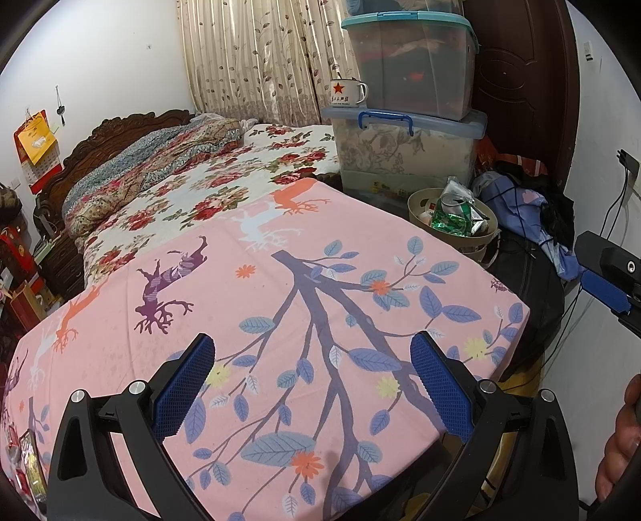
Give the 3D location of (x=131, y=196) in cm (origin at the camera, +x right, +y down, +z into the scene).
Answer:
(-105.5, -42.0, 108.5)

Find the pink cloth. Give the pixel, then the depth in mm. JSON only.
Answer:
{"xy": [281, 305], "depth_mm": 319}

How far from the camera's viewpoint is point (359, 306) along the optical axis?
0.993 feet

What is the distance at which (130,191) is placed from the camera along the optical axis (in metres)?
1.084

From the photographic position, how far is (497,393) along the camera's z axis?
5.5cm

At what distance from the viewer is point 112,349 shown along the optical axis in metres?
0.275

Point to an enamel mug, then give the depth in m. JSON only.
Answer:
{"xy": [347, 93], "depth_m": 0.566}

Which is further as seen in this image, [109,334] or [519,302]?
[109,334]

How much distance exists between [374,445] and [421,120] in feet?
2.048

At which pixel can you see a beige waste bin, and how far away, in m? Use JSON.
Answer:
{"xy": [453, 231], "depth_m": 0.434}

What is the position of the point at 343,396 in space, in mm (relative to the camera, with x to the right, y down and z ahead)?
(30, 126, 220)

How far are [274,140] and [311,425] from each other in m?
1.512

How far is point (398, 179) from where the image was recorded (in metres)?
0.641

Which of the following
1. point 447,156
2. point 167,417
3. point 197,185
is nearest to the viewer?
point 167,417

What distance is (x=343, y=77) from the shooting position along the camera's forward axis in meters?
1.064

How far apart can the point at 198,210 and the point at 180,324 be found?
1.952ft

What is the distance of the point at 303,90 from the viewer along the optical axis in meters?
1.261

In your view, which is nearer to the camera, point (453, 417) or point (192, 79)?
point (453, 417)

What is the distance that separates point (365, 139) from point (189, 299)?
60.3 centimetres

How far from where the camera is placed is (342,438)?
0.614 feet
